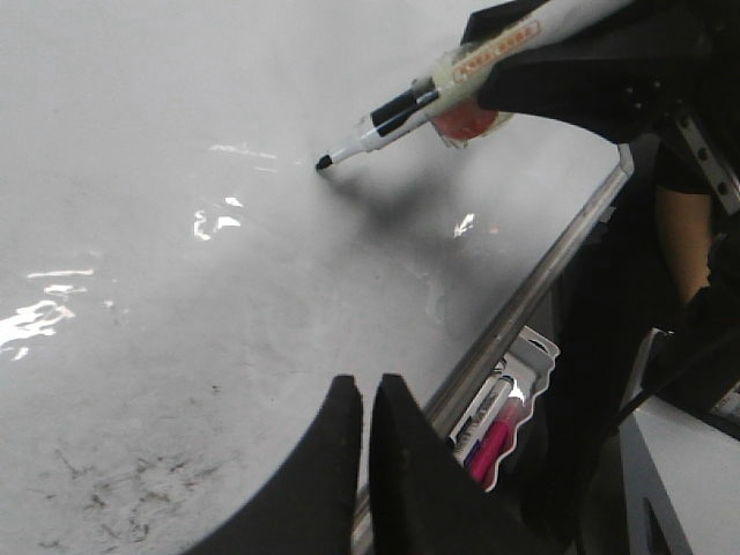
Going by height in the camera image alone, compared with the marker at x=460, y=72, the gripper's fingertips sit lower.
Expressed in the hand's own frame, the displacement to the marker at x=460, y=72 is 36 mm to the right, 61 mm up and 125 mm forward.
